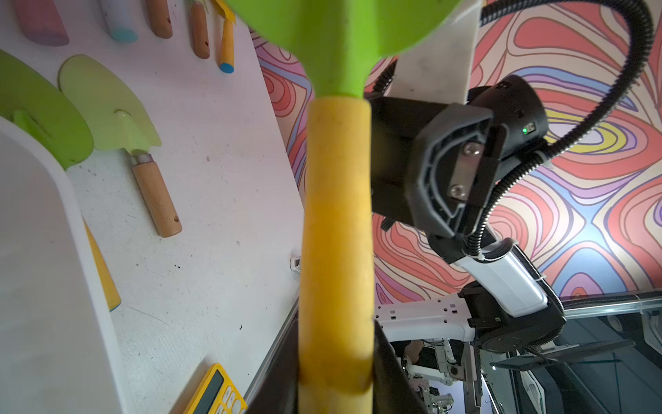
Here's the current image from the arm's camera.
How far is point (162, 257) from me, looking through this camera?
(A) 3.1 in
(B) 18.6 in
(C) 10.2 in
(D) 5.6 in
C
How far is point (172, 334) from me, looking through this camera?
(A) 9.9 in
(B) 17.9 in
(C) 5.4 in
A
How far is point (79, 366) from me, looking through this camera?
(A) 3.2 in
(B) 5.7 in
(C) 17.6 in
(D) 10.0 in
B
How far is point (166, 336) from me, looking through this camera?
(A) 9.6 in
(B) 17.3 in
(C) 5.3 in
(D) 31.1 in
A
